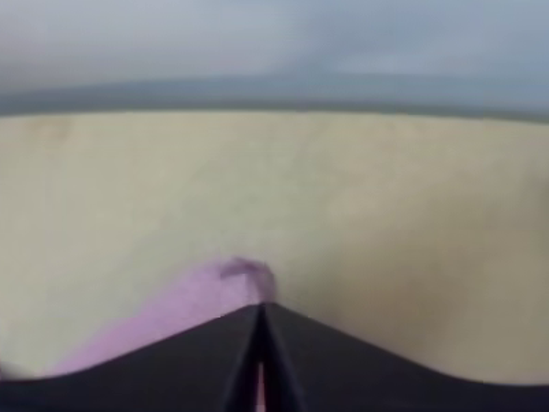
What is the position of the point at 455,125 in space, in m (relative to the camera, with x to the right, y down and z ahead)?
(0.094, -0.041, 0.230)

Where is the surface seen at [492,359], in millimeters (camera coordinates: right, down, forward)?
(96, 68, 184)

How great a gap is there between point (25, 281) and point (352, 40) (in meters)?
0.234

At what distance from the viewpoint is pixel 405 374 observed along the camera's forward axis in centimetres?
5.7

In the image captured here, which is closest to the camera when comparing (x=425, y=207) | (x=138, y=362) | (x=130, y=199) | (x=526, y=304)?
(x=138, y=362)

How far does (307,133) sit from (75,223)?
5.47 inches

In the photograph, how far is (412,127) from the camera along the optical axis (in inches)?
9.20

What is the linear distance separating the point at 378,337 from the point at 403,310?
0.016 metres

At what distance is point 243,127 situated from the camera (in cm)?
25.3

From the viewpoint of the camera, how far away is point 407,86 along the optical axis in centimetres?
28.1

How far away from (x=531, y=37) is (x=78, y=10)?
0.876ft

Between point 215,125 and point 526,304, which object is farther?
point 215,125

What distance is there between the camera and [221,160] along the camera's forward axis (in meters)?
0.249

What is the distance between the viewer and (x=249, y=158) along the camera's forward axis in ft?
0.806

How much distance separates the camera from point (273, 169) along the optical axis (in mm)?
241

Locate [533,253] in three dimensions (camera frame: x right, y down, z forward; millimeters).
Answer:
(121, 23, 197)

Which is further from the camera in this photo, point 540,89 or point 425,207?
point 540,89

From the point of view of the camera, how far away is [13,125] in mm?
295

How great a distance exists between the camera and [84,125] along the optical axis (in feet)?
0.916

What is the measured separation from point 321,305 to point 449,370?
65mm

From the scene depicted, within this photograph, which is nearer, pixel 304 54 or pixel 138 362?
pixel 138 362

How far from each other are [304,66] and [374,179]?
9.2 centimetres

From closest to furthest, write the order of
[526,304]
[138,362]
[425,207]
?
[138,362] < [526,304] < [425,207]
